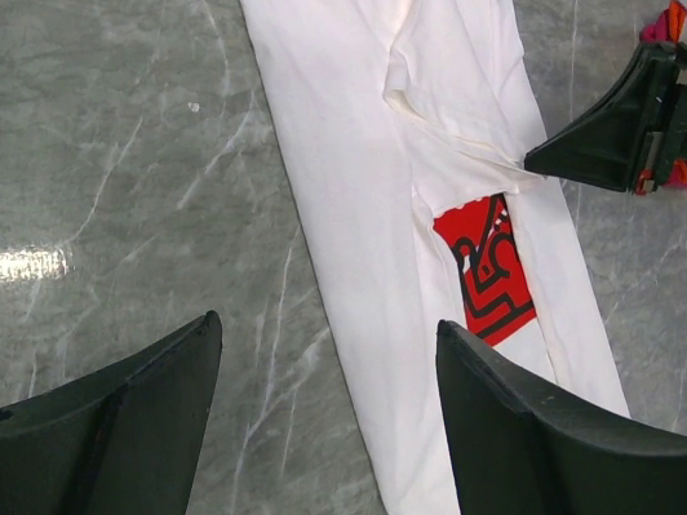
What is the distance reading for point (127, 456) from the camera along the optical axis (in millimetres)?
88

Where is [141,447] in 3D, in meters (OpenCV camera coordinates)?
(-0.038, 0.036, 0.094)

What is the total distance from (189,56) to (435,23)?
21.2cm

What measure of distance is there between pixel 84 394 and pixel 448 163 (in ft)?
1.21

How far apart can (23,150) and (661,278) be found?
0.63m

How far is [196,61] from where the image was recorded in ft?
1.07

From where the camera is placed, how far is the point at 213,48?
334 mm

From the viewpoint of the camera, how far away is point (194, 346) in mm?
125

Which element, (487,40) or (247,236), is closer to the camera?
(247,236)

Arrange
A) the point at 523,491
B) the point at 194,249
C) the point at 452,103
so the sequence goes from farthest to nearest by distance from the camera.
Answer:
1. the point at 452,103
2. the point at 194,249
3. the point at 523,491

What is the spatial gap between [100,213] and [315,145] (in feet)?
0.49

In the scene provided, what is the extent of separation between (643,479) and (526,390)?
45 millimetres

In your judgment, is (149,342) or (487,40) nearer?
(149,342)

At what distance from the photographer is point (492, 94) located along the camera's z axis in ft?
1.47

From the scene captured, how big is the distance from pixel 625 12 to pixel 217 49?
1.695ft

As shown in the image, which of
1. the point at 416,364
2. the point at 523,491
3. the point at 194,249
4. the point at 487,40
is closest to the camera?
the point at 523,491

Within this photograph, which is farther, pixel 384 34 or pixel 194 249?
pixel 384 34

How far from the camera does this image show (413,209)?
395mm

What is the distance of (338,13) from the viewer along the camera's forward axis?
378mm

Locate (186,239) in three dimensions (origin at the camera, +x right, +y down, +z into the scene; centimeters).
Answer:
(-9.7, -1.1, 31.2)

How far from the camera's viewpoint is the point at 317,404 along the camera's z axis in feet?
1.13

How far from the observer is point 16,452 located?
5.9cm

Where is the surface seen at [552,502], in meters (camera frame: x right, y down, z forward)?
(0.027, 0.032, 0.064)
